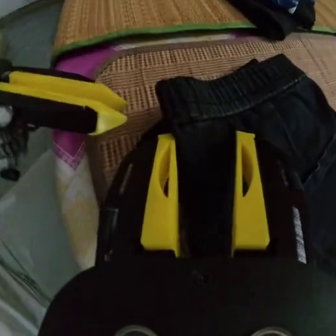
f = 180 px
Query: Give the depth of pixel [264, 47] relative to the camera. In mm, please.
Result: Approx. 245mm
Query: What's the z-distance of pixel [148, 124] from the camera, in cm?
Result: Approx. 21.1cm
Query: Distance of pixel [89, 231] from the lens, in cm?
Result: Approx. 19.8cm
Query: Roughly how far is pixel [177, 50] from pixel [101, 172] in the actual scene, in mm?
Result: Approx. 194mm
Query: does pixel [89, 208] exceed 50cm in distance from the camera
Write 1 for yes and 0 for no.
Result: 0
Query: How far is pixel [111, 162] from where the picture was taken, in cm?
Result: Approx. 20.4cm
